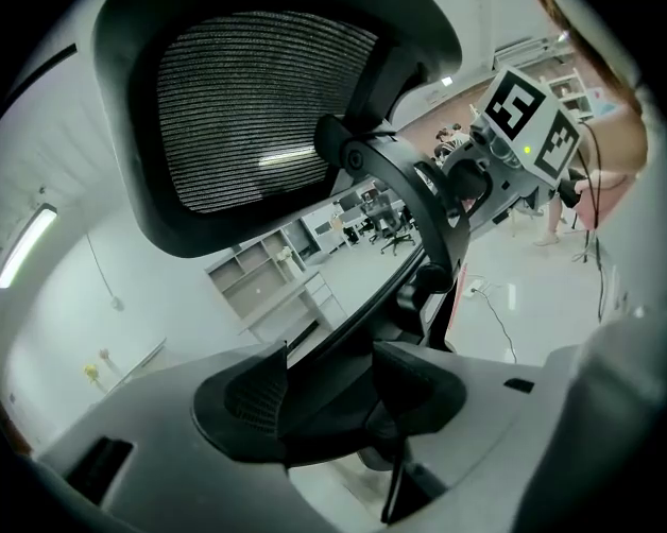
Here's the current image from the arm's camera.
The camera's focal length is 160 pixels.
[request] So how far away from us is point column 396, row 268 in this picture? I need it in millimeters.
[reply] 2234 millimeters
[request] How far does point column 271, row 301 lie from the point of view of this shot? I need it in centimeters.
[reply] 147.1 centimeters
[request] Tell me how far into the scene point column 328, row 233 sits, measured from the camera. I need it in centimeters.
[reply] 488.7 centimeters
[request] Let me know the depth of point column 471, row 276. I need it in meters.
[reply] 1.289 meters
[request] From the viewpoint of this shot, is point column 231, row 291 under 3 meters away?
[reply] yes
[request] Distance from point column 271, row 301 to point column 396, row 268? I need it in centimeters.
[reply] 172.3 centimeters
